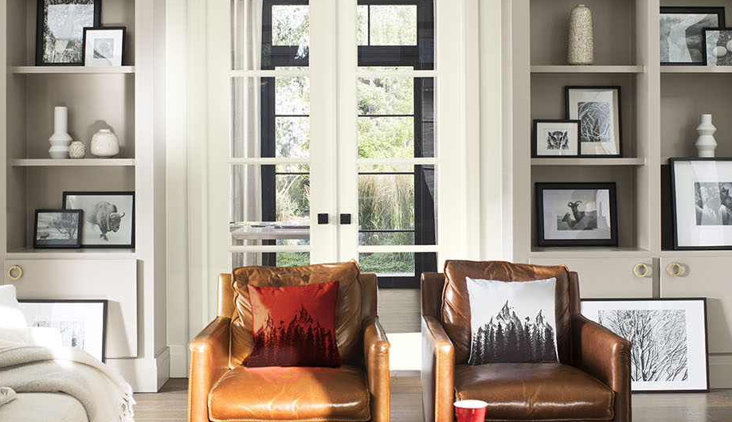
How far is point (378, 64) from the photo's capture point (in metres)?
4.93

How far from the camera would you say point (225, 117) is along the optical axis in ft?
16.1

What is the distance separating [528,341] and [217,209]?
87.7 inches

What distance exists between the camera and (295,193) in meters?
4.92

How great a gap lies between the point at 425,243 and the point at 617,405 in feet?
6.98

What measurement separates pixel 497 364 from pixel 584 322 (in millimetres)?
411

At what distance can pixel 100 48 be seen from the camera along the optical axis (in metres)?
4.72

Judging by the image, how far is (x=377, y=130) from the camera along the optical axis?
4.94 metres

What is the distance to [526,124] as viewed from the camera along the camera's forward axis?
456cm

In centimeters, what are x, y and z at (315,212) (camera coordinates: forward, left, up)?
(492, 30, -1)

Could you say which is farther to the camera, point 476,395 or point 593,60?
point 593,60

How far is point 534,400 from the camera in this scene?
2.93 metres

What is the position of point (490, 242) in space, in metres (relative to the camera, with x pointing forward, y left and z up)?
(4.91, -0.72, -0.18)

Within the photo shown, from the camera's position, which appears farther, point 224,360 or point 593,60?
point 593,60

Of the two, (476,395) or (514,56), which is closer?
(476,395)

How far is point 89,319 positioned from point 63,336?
0.51 ft

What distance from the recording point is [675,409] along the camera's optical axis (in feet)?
13.7

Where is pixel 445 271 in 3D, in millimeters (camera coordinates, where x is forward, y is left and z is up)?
(3628, -343, -259)

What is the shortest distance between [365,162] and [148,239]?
4.27ft

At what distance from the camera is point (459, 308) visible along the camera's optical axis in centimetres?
350

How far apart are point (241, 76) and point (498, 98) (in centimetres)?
150
